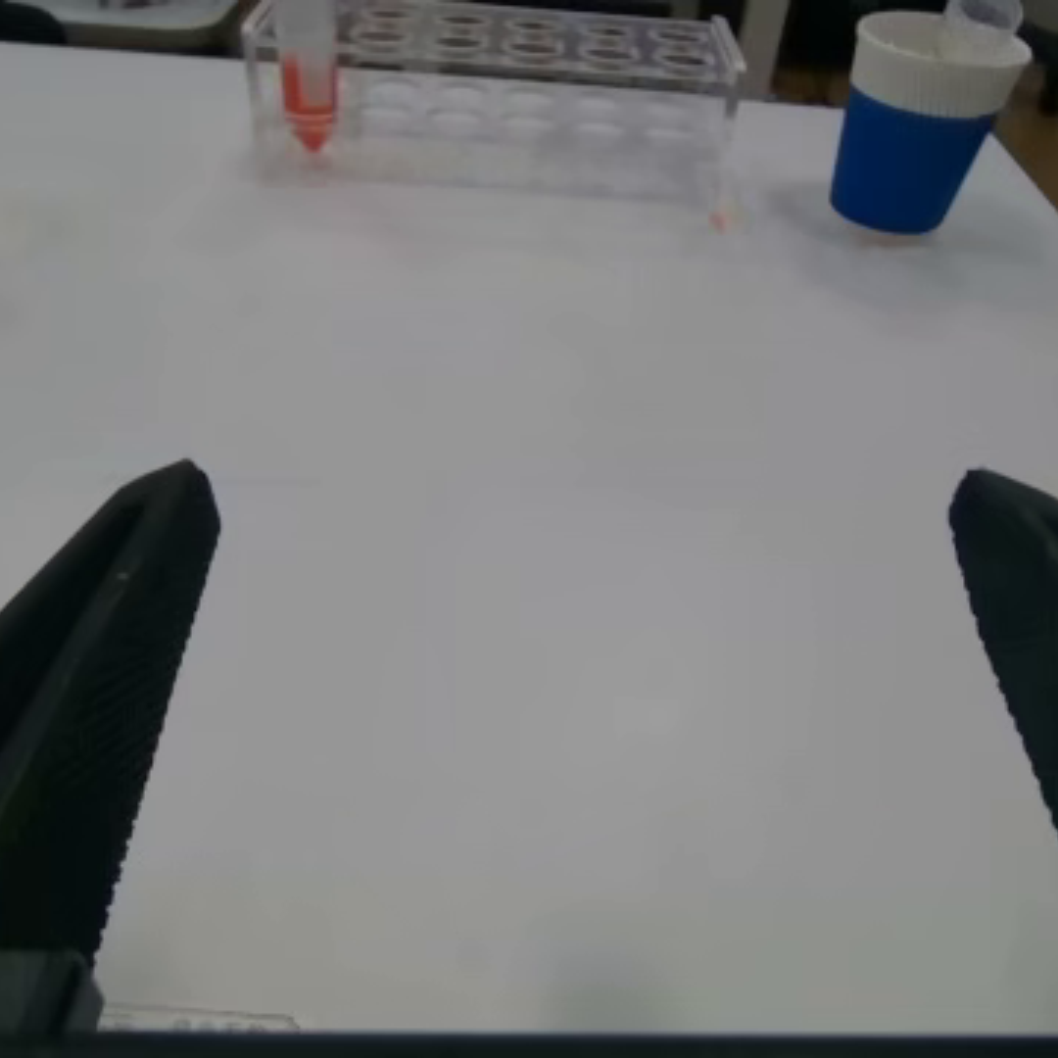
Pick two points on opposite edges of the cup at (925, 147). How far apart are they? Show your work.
True size ≈ 8.3 cm
Edge pixels: (911, 233), (941, 59)
Size in pixels = √((941 - 911)² + (233 - 59)²) = 177 px
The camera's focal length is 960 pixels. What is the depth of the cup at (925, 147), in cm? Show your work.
Distance = focal length · true size / size in pixels = 960 · 8.3 / 177 = 45.0 cm
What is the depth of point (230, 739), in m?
0.256
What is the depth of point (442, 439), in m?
0.353
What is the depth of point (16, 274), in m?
0.417
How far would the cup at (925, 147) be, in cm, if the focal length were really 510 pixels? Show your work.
Distance = focal length · true size / size in pixels = 510 · 8.3 / 177 = 23.9 cm
